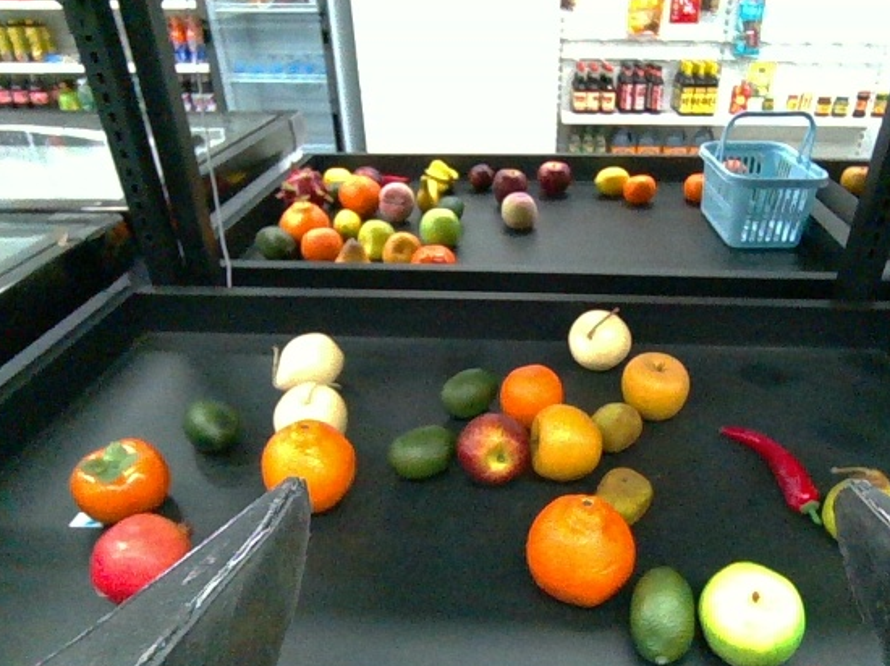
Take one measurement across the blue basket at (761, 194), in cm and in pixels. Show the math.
Real span ≈ 25.8 cm
Edges: (704, 180), (827, 180)
Span in the image = 827 - 704 = 123 px
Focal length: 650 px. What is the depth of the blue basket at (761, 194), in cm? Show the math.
Distance from the camera = focal length × real span / span in the image = 650 × 25.8 / 123 = 136.3 cm
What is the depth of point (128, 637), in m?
0.066
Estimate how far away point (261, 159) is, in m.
1.542
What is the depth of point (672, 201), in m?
1.609
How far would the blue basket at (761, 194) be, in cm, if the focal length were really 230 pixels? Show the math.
Distance from the camera = focal length × real span / span in the image = 230 × 25.8 / 123 = 48.2 cm
